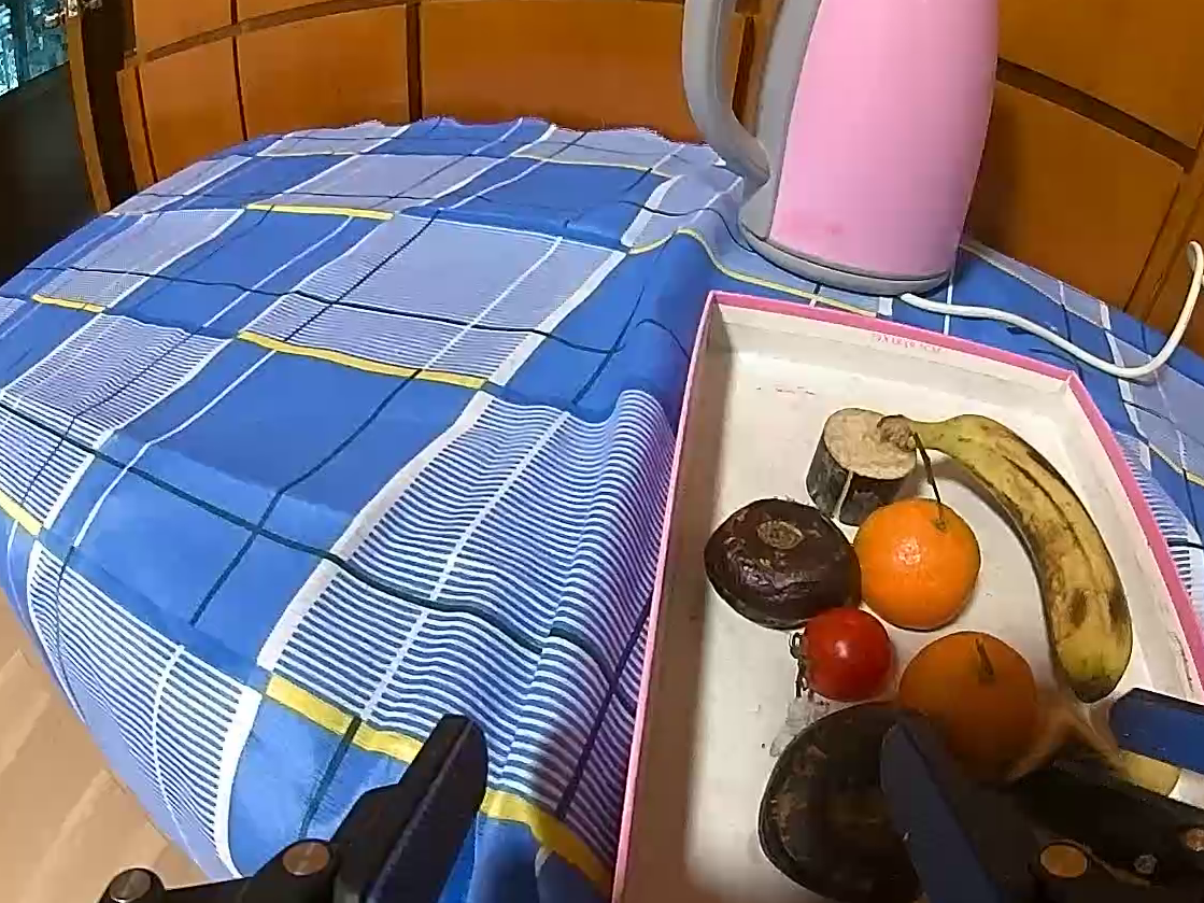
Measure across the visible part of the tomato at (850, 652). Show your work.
True span ≈ 2.5 cm
Edges: (801, 667), (889, 641)
Span in the image = sqrt((889 - 801)^2 + (667 - 641)^2) = 92 px
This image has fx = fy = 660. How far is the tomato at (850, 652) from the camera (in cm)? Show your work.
Distance = focal length * true span / span in the image = 660 * 2.5 / 92 = 17.9 cm
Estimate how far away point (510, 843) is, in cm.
13.2
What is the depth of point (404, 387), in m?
0.262
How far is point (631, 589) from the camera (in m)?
0.183
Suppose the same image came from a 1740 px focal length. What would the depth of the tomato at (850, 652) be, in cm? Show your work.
Distance = focal length * true span / span in the image = 1740 * 2.5 / 92 = 47.3 cm
